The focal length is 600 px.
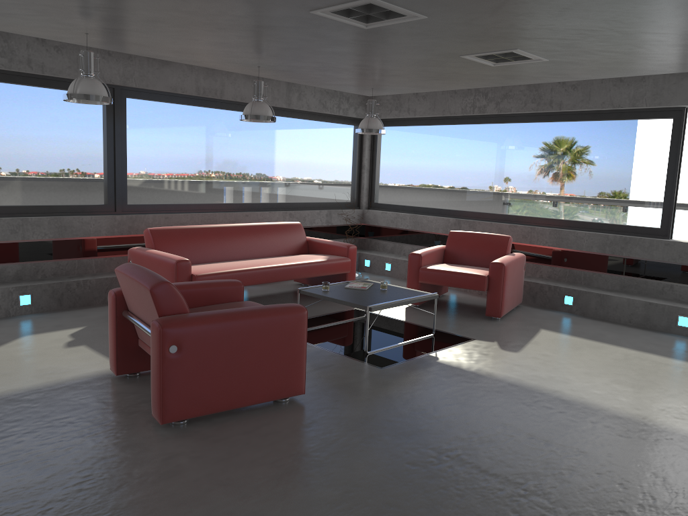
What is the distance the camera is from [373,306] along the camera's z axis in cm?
524

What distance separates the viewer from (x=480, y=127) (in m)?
8.56

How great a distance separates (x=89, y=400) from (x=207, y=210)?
428cm

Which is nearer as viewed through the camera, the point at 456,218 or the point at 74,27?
the point at 74,27

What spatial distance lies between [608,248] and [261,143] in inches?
190

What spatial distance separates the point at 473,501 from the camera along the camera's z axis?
2949 mm

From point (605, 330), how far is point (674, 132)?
95.2 inches

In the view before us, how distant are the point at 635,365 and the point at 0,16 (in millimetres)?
5924

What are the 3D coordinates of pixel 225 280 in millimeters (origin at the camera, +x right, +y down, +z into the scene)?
(-962, 183, 4836)

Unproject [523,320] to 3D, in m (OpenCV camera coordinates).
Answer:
(2.04, 0.71, 6.77)

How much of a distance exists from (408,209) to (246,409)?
609cm

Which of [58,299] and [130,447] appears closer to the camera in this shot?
[130,447]

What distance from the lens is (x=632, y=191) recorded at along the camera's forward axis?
7.18 meters

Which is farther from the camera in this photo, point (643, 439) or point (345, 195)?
point (345, 195)

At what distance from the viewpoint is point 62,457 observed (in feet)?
10.6

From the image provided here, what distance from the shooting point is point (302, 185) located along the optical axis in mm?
9182

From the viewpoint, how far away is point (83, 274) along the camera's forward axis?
680 cm

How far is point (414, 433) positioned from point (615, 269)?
4612 millimetres

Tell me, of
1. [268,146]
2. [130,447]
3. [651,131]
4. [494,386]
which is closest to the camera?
[130,447]

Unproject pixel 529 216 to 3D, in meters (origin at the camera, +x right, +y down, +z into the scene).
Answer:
(2.53, -0.56, 8.10)

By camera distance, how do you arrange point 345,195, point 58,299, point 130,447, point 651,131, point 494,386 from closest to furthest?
point 130,447 → point 494,386 → point 58,299 → point 651,131 → point 345,195

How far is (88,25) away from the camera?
468cm

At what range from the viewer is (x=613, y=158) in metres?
7.31
